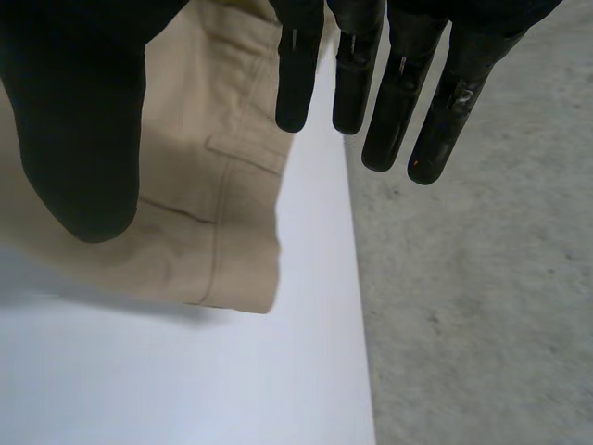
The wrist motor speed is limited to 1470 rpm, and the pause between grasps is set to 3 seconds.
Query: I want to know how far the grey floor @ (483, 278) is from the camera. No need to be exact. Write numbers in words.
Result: Five hundred eleven millimetres.
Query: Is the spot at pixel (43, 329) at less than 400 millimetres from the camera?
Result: Yes.
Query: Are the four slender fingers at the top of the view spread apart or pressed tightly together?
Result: Spread slightly apart
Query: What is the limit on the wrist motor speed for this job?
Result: The wrist motor speed is limited to 1470 rpm.
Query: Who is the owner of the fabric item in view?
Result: The photo does not show who owns the fabric item.
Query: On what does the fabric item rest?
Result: On a white surface
